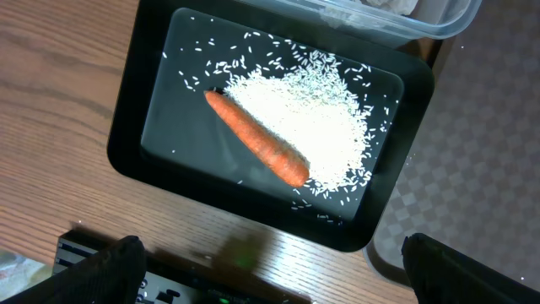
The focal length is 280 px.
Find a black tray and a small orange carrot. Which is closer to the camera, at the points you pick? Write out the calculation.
Black tray: pixel (165, 122), depth ≈ 29.8 cm
Small orange carrot: pixel (276, 155), depth ≈ 26.8 cm
Compare the depths: 26.8 < 29.8
Closer: small orange carrot
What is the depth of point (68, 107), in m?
0.31
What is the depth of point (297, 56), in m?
0.27
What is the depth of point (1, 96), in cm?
31.4
